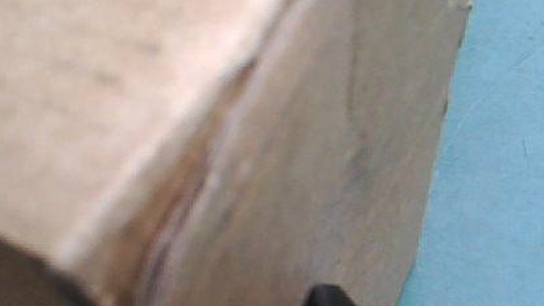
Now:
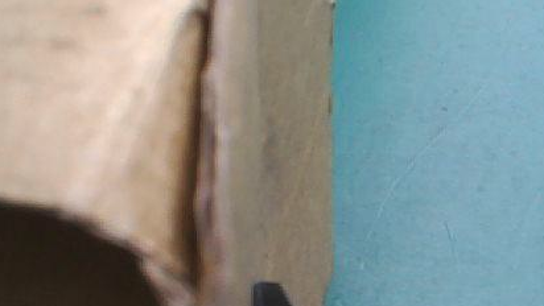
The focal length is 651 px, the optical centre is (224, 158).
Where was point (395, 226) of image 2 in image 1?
[472, 141]
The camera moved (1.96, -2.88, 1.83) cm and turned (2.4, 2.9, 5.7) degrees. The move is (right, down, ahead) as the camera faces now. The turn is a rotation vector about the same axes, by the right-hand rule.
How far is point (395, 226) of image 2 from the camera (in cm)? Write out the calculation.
Same point in image 1: (472, 141)
Lens distortion: small
With the camera's turn undone = (472, 141) rotated by (-2.4, -2.9, -5.7) degrees = (433, 146)
Parallax in y = 146 - 226 = -80 px
Pixels from centre = 146 - 158 = -12 px
Depth = (focal length * move down - pixels from centre * move ahead) / parallax = (651 * (-2.88) - (-12) * 1.83) / (-80) = (-1874.88 - (-21.96)) / (-80) = -1852.92 / (-80) = 23.2 cm
